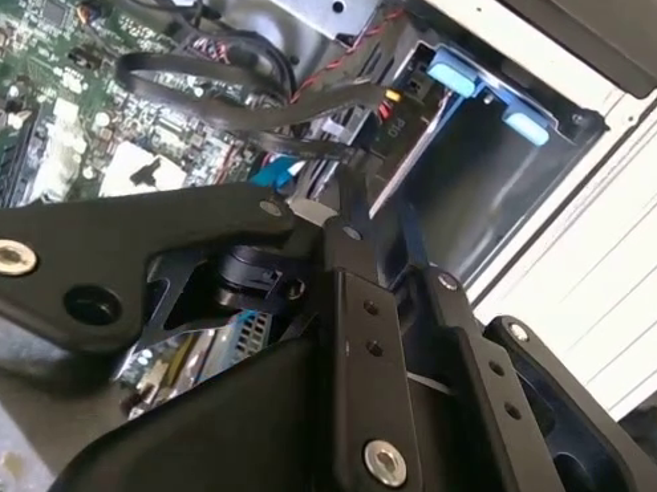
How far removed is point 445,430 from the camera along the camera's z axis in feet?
0.283

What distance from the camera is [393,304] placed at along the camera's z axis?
0.325 feet

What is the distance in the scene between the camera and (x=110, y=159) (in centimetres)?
34.5

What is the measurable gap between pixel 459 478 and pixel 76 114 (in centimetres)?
33.2

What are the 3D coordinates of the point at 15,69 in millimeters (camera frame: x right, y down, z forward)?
(-191, -108, 322)

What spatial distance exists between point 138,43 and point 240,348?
0.614 feet

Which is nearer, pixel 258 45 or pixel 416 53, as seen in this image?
pixel 416 53

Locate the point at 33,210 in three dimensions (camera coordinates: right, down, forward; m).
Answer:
(-0.044, -0.005, 0.080)

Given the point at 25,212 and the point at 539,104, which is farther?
the point at 539,104

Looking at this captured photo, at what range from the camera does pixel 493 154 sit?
24.6 centimetres

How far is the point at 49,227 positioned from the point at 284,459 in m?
0.047

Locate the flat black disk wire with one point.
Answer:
(228, 112)

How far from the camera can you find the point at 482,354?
96 millimetres

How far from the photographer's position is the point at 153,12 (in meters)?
0.306

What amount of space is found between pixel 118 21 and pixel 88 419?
11.58 inches

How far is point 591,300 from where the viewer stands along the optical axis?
1.293ft

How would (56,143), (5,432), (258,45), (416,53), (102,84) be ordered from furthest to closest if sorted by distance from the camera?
(56,143), (102,84), (258,45), (416,53), (5,432)

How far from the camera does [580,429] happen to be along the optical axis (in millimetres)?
96
